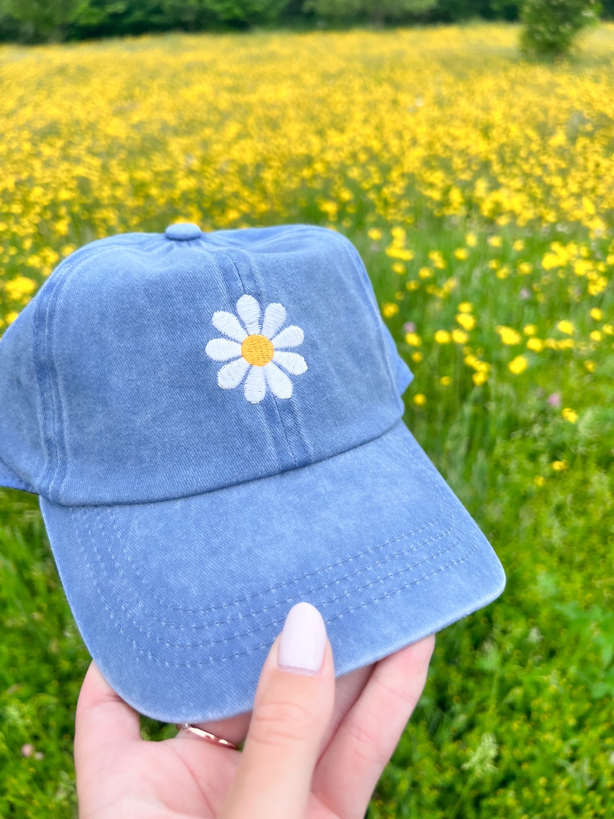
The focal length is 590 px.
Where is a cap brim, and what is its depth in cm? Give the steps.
Position in the image: (264, 562)
Edge pixels: (74, 612), (476, 530)
Apparent size = √((476 - 74)² + (612 - 530)²) = 410 px
Actual size ≈ 16.0 cm
Distance = focal length × actual size / apparent size = 590 × 16.0 / 410 = 23.0 cm
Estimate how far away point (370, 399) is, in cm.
28.0
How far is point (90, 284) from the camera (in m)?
0.245
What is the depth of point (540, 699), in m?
0.287
